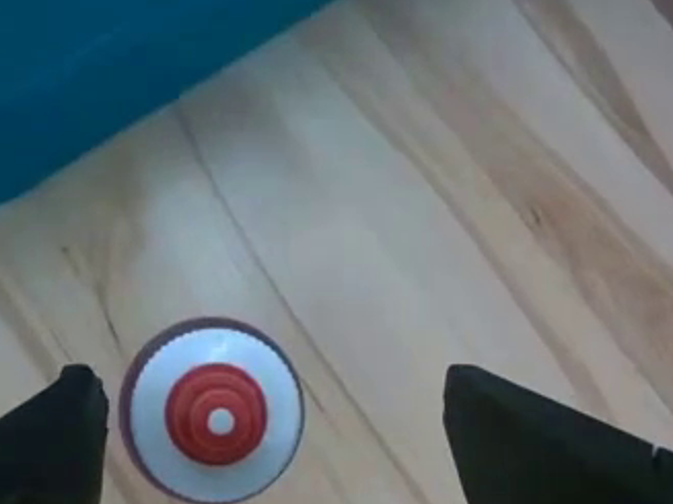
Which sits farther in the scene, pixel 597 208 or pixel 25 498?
pixel 597 208

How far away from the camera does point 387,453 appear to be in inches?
8.04

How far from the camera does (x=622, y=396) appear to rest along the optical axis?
22.4 cm

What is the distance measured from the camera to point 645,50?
253 millimetres

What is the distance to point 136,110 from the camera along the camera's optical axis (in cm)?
19.5

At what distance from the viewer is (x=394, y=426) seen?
20.6cm

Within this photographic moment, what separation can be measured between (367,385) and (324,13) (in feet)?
0.41

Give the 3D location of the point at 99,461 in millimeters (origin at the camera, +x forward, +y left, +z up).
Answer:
(92, 34, -31)

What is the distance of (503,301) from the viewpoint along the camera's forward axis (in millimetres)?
223

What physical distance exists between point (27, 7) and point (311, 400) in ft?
0.51

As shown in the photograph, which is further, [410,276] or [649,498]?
[410,276]

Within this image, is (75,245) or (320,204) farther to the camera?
(320,204)

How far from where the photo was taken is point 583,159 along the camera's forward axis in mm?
239

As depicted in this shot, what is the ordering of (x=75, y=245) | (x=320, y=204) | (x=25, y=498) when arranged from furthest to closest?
(x=320, y=204), (x=75, y=245), (x=25, y=498)

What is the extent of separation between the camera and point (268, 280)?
0.21 meters

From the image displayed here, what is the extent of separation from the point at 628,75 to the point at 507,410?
0.630 ft

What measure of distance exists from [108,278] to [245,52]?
8.5 cm

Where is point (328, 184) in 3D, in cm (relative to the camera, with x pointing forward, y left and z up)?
(21.8, 0.4, 2.2)

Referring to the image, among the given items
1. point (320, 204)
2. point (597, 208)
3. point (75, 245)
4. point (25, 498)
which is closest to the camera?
point (25, 498)

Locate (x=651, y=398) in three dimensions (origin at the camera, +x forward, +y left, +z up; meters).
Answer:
(0.226, -0.096, -0.046)

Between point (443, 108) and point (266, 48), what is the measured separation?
0.06 metres

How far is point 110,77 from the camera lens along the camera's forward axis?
15.6cm

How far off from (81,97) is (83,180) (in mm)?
51
